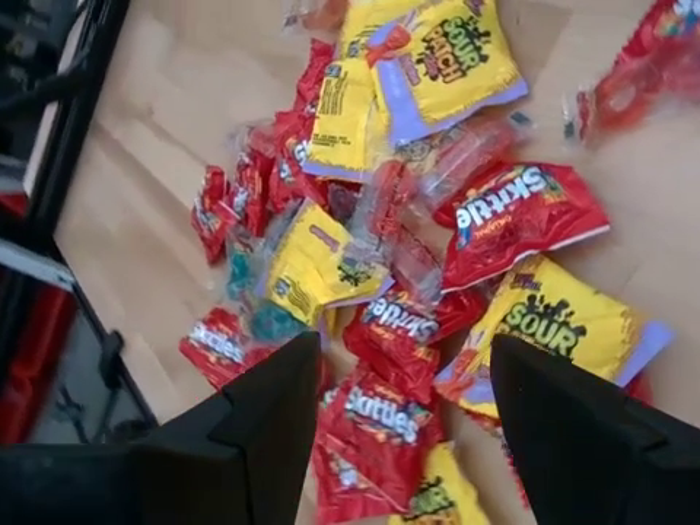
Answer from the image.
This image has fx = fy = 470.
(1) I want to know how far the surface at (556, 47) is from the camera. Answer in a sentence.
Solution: The surface at (556, 47) lies at roughly 24.0 centimetres from the camera.
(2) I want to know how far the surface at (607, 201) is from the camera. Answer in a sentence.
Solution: The surface at (607, 201) lies at roughly 21.5 centimetres from the camera.
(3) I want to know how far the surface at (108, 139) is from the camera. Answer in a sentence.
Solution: The surface at (108, 139) lies at roughly 58.7 centimetres from the camera.
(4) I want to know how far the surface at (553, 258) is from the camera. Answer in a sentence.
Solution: The surface at (553, 258) lies at roughly 22.7 centimetres from the camera.
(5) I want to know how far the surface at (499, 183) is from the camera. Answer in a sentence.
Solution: The surface at (499, 183) lies at roughly 23.7 centimetres from the camera.
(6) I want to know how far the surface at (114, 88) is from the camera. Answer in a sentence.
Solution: The surface at (114, 88) lies at roughly 59.6 centimetres from the camera.
